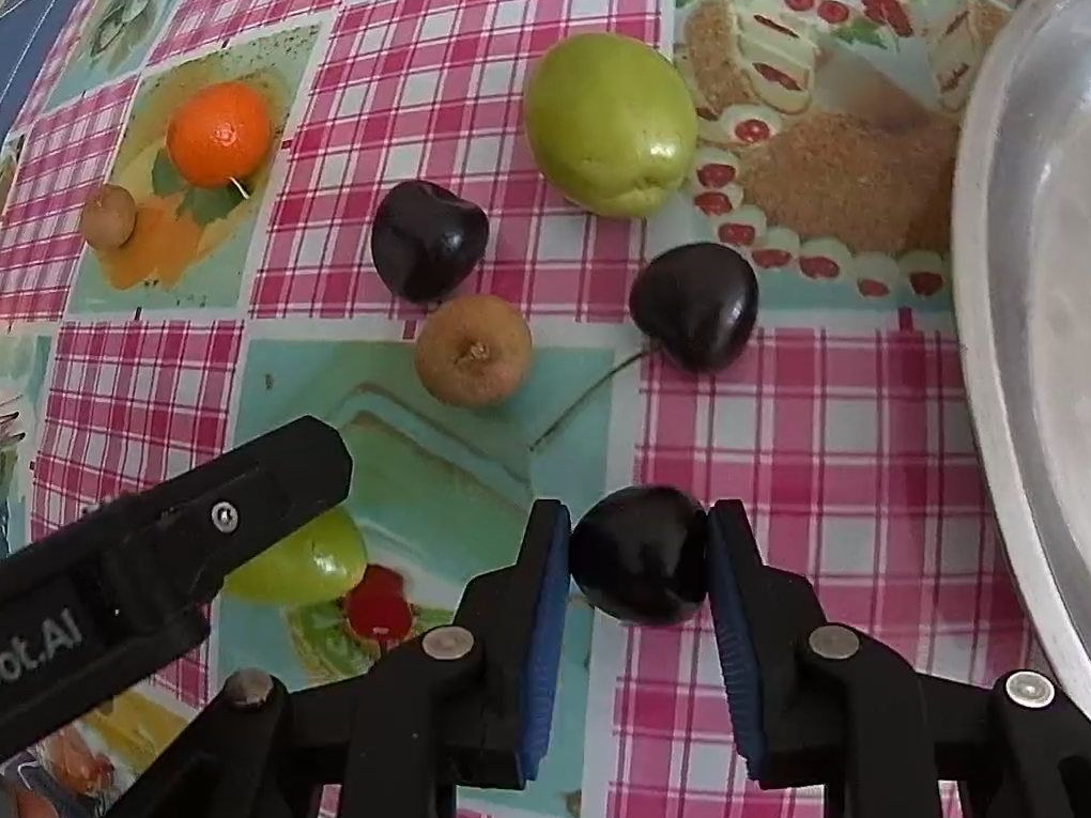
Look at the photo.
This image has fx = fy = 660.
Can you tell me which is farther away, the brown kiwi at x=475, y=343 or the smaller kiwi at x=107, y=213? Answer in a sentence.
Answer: Comparing the brown kiwi at x=475, y=343 with the smaller kiwi at x=107, y=213, the object at greater depth is the smaller kiwi.
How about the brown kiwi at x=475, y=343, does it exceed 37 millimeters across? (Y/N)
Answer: N.
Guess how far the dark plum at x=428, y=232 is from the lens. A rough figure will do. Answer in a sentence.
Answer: The dark plum at x=428, y=232 is at a depth of 144 millimeters.
